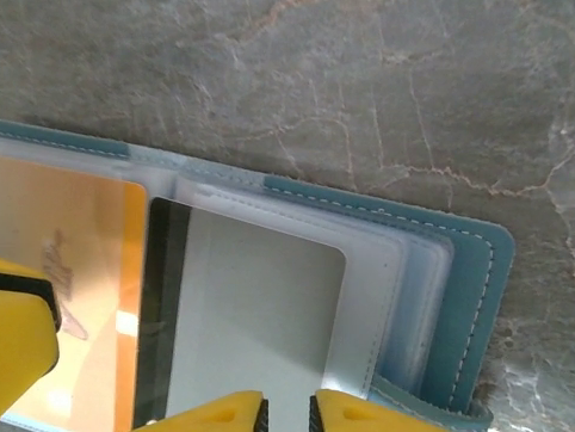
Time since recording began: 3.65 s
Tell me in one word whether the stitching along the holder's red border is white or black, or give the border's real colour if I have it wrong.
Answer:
Teal
How far is the surface at (555, 198) from me, looking through this camera, in cm? Format: JSON
Answer:
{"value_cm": 9.5}
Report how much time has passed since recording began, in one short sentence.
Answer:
3.65 seconds have passed since recording began.
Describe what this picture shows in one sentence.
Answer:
A teal wallet-like holder with white stitching and clear plastic sleeves holding an orange card and a grey card lies on a grey, veined stone-like surface, with yellow gripper parts at the edge of the view.
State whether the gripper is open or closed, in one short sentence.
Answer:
The gripper looks nearly closed, with only a small gap between its tips.
